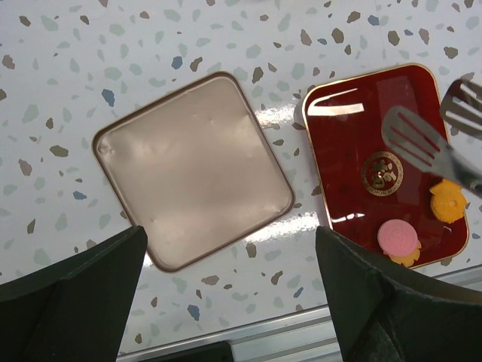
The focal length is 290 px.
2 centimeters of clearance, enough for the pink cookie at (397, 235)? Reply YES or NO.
NO
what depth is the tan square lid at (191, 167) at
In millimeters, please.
346 millimeters
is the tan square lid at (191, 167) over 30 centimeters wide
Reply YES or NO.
NO
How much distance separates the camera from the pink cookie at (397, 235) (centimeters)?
34.8 centimeters
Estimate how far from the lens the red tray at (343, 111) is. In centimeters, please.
35.6 centimeters
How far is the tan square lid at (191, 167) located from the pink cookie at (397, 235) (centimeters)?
25.8 centimeters
